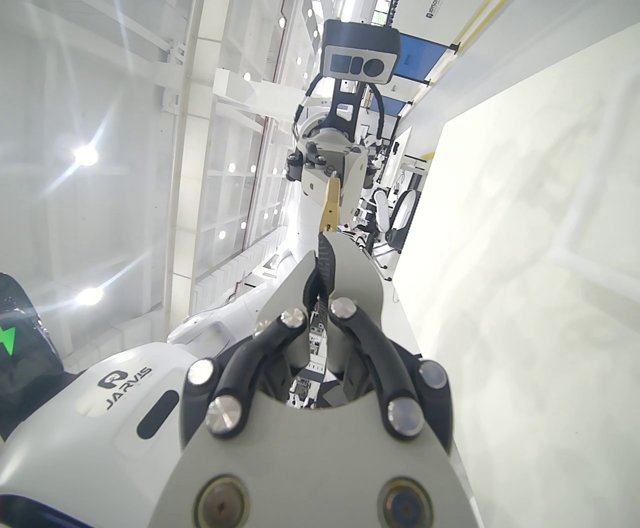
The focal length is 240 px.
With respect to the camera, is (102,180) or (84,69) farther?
(102,180)

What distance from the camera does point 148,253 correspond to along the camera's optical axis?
3.55 meters

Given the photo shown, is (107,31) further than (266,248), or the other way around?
(266,248)

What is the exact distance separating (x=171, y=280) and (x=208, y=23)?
12.077 ft

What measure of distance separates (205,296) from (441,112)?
5080 mm

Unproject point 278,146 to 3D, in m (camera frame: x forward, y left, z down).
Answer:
(5.787, 1.014, -2.619)

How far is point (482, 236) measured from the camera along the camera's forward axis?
17.57 inches

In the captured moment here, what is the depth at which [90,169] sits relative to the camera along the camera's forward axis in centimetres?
245.9

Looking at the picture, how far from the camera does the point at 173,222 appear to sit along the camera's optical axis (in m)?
3.57

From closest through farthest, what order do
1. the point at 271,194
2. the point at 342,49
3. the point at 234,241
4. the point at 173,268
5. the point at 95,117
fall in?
the point at 342,49, the point at 95,117, the point at 173,268, the point at 234,241, the point at 271,194

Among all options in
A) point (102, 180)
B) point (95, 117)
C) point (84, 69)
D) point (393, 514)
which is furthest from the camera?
point (102, 180)

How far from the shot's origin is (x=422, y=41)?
3428mm

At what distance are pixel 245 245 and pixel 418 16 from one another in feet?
17.43

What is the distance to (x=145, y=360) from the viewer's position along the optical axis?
35.6 cm

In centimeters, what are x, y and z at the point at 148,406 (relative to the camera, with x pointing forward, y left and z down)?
(29.9, 22.8, 20.1)

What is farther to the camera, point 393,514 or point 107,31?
point 107,31

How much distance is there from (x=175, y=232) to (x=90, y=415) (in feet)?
13.00

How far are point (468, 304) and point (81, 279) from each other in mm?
3924

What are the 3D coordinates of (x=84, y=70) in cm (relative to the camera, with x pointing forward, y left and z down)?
(207.9, 232.3, -180.4)

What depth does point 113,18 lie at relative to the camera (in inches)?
83.00

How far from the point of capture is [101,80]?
225.6cm

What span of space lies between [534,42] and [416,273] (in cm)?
214.4

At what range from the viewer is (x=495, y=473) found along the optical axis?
0.28m
